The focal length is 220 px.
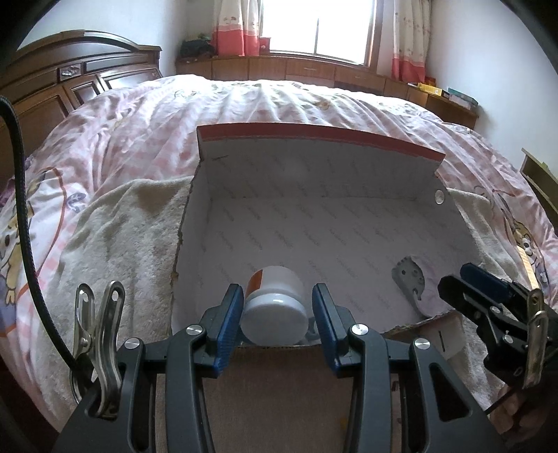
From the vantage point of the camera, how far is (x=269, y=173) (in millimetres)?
213

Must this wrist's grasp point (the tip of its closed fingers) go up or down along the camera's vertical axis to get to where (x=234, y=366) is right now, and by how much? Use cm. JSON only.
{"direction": "down", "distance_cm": 6.4}

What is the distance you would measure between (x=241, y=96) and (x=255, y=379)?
567mm

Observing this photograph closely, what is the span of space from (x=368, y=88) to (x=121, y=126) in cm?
242.1

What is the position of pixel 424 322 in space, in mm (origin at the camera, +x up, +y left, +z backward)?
(-62, -102, -115)

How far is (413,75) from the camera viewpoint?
1.706 meters

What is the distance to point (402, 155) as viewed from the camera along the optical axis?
0.645 feet

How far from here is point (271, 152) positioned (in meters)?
0.193

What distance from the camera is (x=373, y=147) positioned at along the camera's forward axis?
7.50 inches

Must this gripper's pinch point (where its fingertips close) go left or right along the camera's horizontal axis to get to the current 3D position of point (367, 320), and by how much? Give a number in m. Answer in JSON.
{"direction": "right", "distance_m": 0.076}

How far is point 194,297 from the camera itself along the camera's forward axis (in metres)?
0.156

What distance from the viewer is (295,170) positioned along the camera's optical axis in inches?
8.35

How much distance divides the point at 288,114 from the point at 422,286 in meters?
0.374

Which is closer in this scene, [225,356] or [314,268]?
[225,356]

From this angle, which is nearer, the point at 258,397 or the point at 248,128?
the point at 258,397

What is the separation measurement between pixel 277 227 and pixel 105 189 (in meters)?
0.288

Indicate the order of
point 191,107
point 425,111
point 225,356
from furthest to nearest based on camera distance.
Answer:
point 425,111 → point 191,107 → point 225,356

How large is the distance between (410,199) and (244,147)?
22.9cm

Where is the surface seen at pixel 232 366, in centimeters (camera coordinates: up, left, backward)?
(-9.9, 3.5, -13.5)

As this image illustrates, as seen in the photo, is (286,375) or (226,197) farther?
(226,197)

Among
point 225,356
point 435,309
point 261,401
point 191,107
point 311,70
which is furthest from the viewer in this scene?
point 311,70

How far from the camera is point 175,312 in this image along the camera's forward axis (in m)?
0.113

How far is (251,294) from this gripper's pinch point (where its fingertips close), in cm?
2.3

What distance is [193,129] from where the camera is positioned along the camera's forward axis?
35.4 centimetres

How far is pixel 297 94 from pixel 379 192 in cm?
38.4

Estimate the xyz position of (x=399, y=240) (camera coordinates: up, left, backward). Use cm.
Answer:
(-0.7, -13.5, -21.5)

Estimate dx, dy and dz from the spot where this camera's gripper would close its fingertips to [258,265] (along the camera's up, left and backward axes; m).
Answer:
(0.007, 0.018, -0.057)
